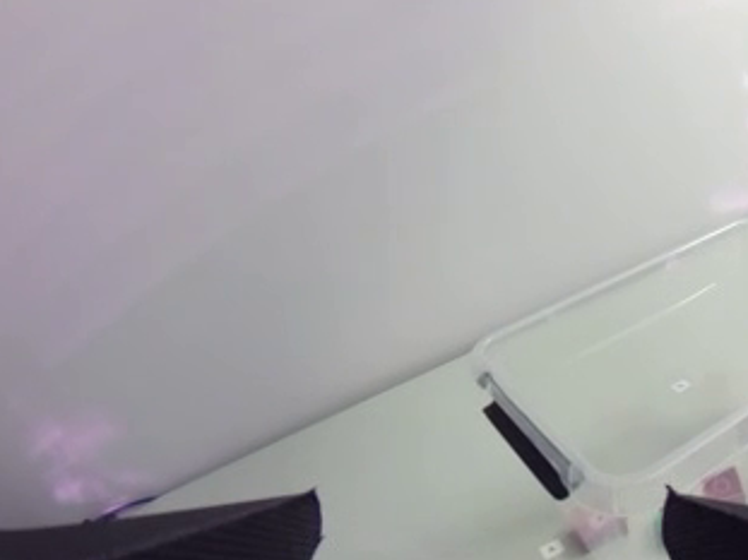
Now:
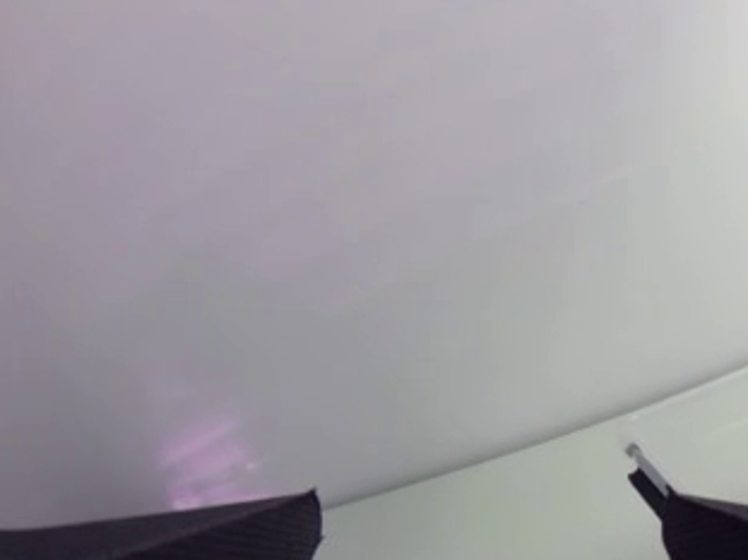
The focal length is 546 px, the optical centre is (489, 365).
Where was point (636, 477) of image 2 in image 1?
[491, 410]
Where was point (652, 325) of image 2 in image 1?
[518, 244]
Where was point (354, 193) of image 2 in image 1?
[186, 134]
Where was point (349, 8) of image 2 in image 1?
out of view
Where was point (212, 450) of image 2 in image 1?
[77, 433]
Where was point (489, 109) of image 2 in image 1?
[326, 29]
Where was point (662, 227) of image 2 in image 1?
[521, 139]
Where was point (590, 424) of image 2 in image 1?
[461, 354]
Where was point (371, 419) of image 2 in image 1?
[229, 375]
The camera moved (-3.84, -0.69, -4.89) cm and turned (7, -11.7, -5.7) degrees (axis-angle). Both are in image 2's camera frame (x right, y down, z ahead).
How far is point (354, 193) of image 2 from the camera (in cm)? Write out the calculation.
Same point in image 1: (186, 134)
Lens distortion: too large to triangulate
Depth ≈ 66.6 cm
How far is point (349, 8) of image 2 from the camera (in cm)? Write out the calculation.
Same point in image 1: out of view, so can't triangulate
Depth ≈ 58.4 cm
